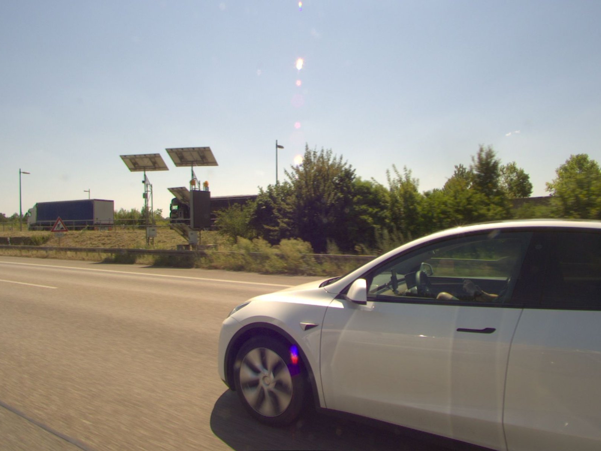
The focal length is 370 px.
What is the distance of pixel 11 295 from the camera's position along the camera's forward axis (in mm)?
9359

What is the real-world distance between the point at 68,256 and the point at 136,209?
53.5m

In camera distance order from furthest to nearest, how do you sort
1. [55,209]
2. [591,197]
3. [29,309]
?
[55,209] → [591,197] → [29,309]

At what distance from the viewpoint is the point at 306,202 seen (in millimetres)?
18768

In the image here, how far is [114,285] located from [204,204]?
33.6 feet

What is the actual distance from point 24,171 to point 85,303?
3953 cm

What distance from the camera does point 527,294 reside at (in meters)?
3.00

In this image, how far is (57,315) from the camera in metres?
7.02

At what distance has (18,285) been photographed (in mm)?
11207

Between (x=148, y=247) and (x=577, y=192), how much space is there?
22.4 m

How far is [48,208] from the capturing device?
160 ft

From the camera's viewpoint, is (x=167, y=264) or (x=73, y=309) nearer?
(x=73, y=309)

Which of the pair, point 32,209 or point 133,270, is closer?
point 133,270

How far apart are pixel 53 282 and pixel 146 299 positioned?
17.6 feet

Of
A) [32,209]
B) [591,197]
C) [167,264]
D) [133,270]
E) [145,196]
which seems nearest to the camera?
[591,197]

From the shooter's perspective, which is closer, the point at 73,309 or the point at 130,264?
the point at 73,309

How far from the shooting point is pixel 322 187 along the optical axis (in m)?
20.2

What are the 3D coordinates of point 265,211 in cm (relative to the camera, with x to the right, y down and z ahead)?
(-205, -78, 2127)

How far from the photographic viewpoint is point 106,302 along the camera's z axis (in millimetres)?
8298

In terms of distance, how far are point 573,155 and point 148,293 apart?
66.0m

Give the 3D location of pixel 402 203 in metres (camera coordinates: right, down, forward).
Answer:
(5.00, -1.02, 18.22)

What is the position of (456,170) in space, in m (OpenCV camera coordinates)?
(18.89, -6.45, 45.15)

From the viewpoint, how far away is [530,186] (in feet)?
107
